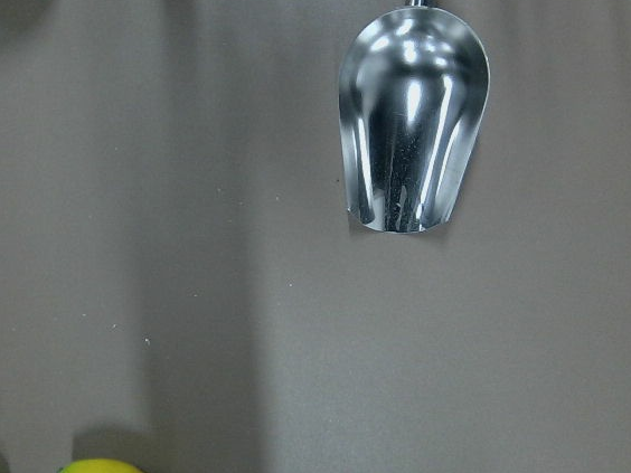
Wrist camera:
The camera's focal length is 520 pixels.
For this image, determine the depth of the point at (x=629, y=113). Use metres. 0.361 metres
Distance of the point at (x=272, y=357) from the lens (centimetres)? 37.7 centimetres
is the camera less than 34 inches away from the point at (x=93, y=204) yes
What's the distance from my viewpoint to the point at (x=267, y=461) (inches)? 14.9 inches
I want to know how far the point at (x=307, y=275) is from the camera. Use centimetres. 37.4 centimetres
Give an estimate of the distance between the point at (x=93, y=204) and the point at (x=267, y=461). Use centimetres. 22.8 centimetres
